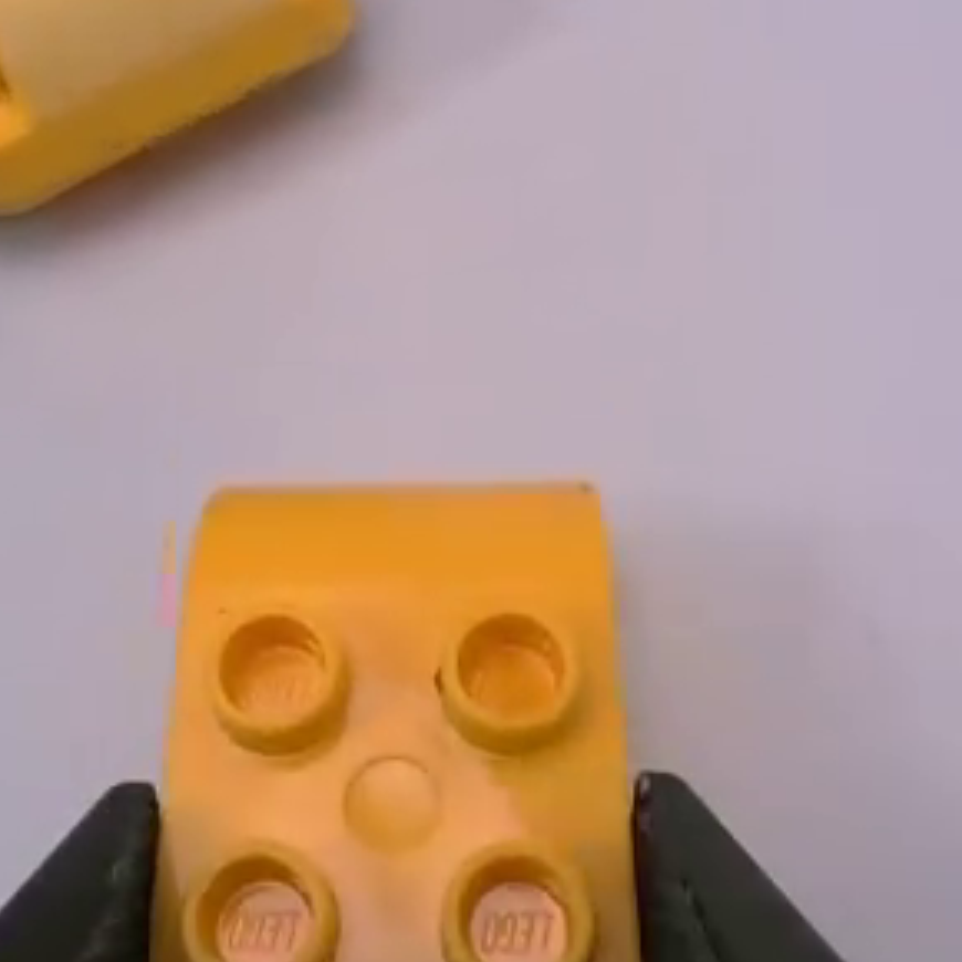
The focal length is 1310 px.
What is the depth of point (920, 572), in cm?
12.3
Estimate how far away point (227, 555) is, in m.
0.10
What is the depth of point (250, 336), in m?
0.14
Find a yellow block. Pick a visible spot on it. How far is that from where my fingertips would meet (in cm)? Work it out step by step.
Where the fingertips would meet: pixel (401, 853), depth ≈ 9.5 cm
Yellow block: pixel (393, 907), depth ≈ 8.3 cm
Ahead = object depth - fingertip depth = 8.3 - 9.5 = -1.2 cm
Right of the fingertips ≈ -0.1 cm
Down from the fingertips ≈ -0.1 cm
Straight-line distance = √(ahead² + right² + down²) = √((-1.2)² + (-0.1)² + (-0.1)²) = 1.2 cm
